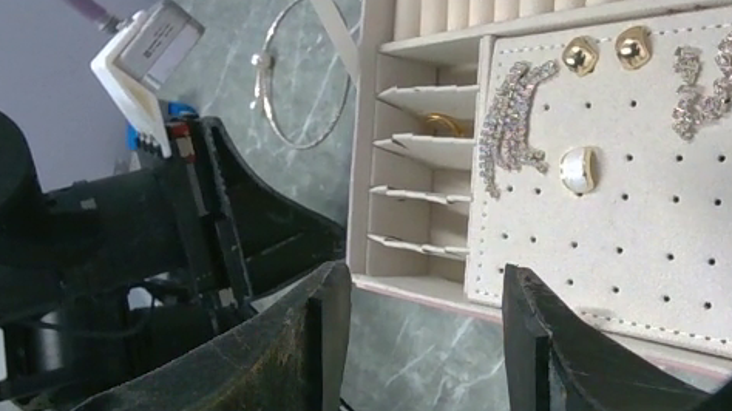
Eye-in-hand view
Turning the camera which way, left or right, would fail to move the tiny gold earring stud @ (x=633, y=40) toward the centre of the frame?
left

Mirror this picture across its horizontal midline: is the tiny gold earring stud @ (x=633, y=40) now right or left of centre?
right

